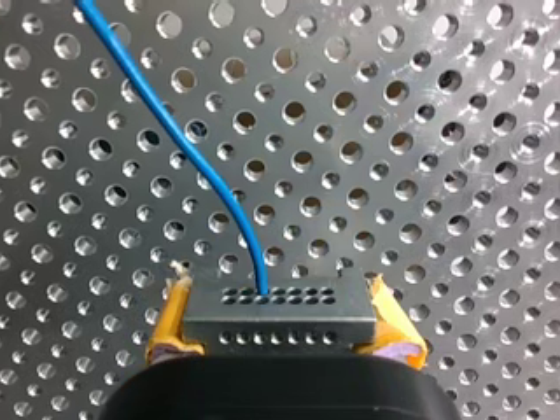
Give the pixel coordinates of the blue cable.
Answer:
(179, 133)

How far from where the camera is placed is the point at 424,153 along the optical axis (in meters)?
0.217

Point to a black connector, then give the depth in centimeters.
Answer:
[279,319], 11.2 centimeters

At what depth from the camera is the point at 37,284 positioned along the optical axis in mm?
237

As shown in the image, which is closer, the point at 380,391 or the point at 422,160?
the point at 380,391

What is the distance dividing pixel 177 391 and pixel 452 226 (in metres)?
0.179

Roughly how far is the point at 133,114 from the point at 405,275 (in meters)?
0.135

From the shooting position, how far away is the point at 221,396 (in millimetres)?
76

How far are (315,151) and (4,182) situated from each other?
13.1cm

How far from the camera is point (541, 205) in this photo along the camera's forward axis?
225 mm

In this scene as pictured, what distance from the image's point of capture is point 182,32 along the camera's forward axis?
0.199 metres

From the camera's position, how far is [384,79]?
20.6 cm

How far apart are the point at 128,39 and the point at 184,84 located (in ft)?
0.086

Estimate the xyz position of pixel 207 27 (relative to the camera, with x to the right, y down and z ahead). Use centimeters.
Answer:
(-2.7, -6.8, 19.9)

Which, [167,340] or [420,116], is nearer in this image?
[167,340]

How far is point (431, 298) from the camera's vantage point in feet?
0.790

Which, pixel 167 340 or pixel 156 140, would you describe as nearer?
pixel 167 340

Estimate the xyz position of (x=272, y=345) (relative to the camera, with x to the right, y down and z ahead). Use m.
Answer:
(-0.002, 0.030, 0.114)

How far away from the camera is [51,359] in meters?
0.252
